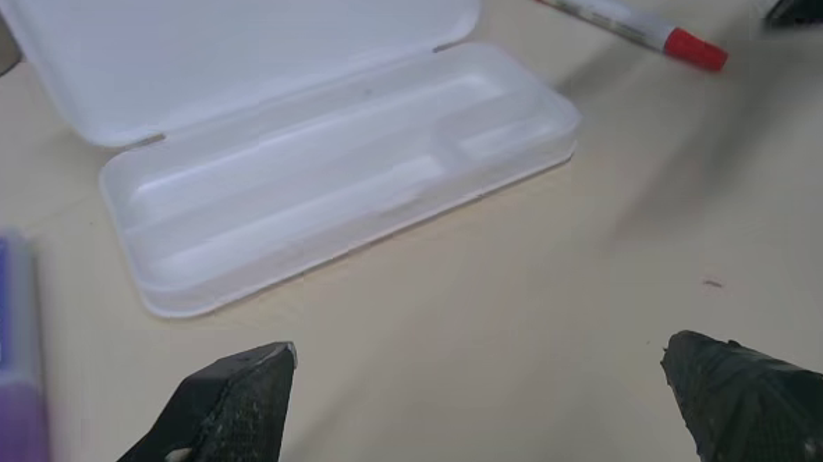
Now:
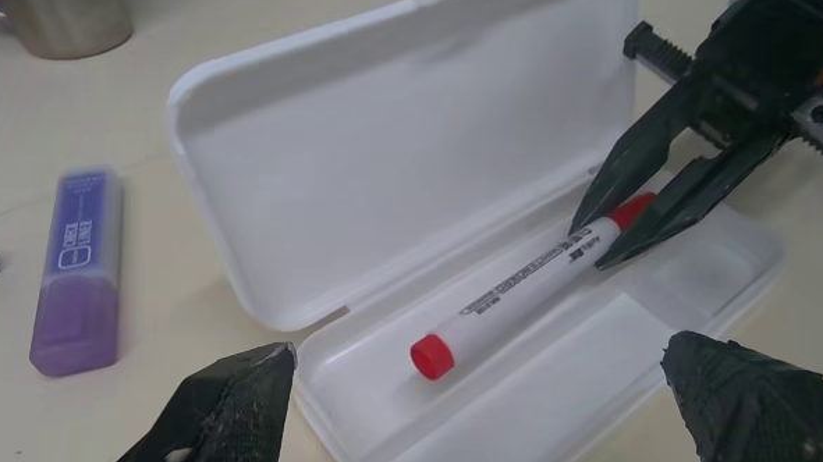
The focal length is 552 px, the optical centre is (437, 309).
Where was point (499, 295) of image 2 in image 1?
moved
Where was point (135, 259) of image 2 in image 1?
[62, 345]
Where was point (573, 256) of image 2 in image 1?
moved
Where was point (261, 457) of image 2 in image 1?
on the gripper
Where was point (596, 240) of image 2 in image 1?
moved
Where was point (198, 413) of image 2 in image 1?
on the gripper
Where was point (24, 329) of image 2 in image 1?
out of view
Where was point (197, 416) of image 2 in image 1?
on the gripper
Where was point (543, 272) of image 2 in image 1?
moved
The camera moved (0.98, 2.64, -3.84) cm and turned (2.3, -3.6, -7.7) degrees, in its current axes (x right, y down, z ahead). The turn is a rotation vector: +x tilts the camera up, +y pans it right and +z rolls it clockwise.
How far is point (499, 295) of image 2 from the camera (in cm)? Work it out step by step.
Match in image 1: it moved, so can't triangulate
Estimated depth ≈ 19.4 cm
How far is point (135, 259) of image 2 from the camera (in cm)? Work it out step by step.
Match in image 1: (62, 345)
Lens distortion: small
Without the rotation = (62, 345) rotated by (-2.3, 3.6, 7.7) degrees = (107, 319)
Parallax in y = 319 - 259 = 60 px
Pixels from centre = 319 - 309 = 10 px
Depth = (focal length · move down - pixels from centre · move ahead) / parallax = (552 · 2.64 - 10 · (-3.84)) / 60 = (1457.28 - (-38.4)) / 60 = 1495.68 / 60 = 24.9 cm
